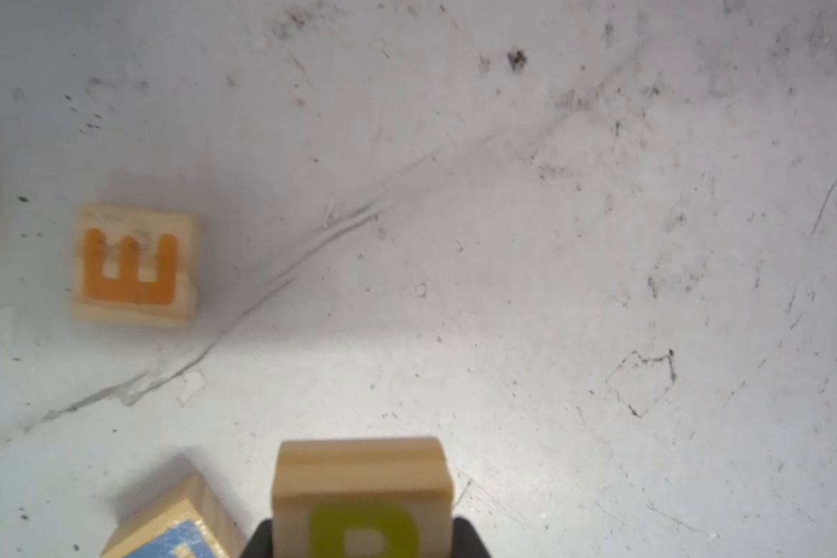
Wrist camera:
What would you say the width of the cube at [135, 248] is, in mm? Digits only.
32

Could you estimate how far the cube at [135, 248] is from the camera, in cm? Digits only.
13.2

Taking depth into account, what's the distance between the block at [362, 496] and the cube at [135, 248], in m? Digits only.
0.090

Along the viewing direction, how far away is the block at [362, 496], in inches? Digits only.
3.2

